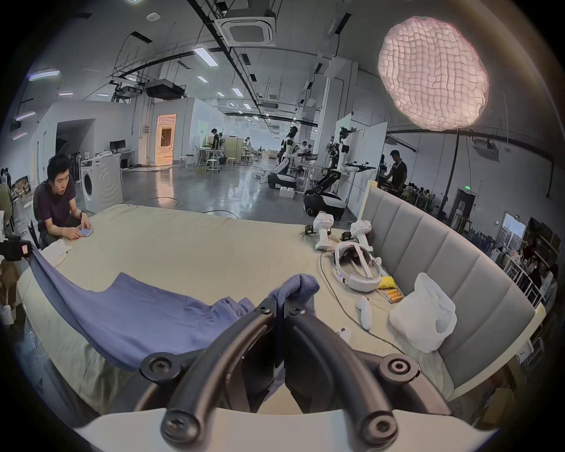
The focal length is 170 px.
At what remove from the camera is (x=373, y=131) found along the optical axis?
2354mm

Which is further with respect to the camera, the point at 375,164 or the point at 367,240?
the point at 375,164

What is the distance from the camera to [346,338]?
0.372 metres

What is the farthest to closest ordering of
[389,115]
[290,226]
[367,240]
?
[389,115] > [290,226] > [367,240]

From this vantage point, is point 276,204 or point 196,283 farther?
point 276,204

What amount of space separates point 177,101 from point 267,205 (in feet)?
21.264

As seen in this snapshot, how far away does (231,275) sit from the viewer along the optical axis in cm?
58.9

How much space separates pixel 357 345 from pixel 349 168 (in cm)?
245.4

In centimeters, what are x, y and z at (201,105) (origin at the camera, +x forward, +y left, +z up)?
(521.1, 337.1, 499.9)

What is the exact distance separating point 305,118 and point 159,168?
6.169 m

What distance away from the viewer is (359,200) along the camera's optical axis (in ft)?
9.314

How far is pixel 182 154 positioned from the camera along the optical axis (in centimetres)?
558.3

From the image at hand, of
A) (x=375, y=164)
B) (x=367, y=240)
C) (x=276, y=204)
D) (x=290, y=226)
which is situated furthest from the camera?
(x=276, y=204)

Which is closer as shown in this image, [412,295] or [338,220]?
[412,295]

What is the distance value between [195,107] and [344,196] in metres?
6.499

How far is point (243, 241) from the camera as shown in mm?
821

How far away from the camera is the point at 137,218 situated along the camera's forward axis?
80.6 cm

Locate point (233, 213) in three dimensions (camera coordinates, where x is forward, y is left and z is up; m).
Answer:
(2.385, 0.724, 0.194)

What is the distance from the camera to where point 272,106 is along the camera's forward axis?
6.052 m

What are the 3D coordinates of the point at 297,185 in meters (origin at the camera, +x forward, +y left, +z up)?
(4.346, -0.397, 1.078)

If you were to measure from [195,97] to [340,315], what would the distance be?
8.603m

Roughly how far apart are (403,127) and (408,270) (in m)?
8.568

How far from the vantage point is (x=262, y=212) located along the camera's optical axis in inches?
101.76
